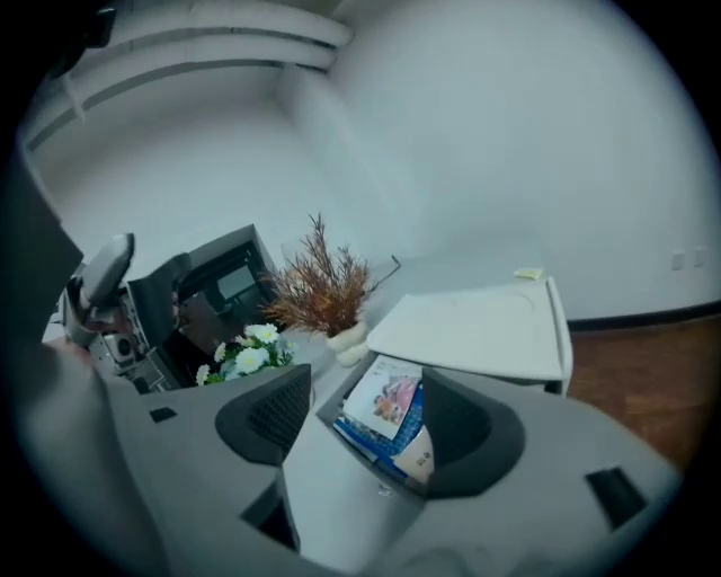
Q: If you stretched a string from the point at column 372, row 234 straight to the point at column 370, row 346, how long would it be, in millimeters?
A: The point at column 372, row 234 and the point at column 370, row 346 are 896 mm apart.
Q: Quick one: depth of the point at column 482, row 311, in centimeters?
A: The range from the camera to the point at column 482, row 311 is 17.6 cm.
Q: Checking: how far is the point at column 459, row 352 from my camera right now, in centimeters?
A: The camera sees the point at column 459, row 352 at a depth of 14.9 cm.
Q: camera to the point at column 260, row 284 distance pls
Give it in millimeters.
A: From the viewpoint of this photo, the point at column 260, row 284 is 1021 mm away.
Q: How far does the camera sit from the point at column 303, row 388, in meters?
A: The range from the camera to the point at column 303, row 388 is 0.082 m.
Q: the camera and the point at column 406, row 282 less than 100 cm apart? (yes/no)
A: Yes
